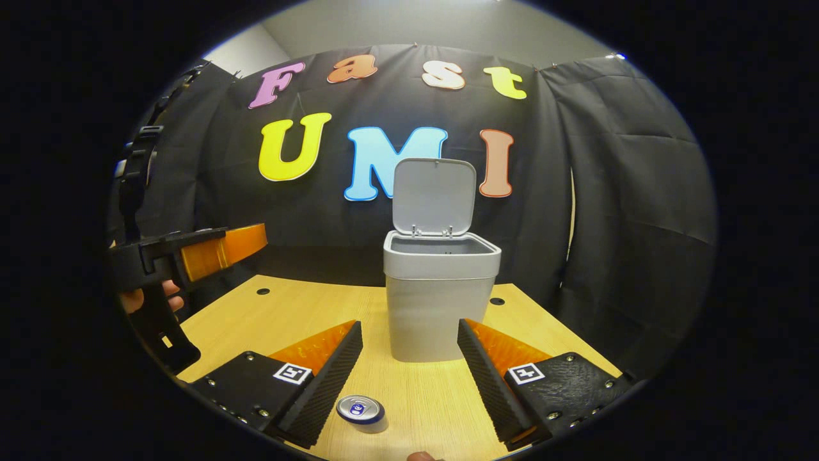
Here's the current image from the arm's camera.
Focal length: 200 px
Input: How wide must the gripper open to fit around the lid located at <433, 183> in m? Tell me briefly.
Output: The lid located at <433, 183>: about 0.189 m.
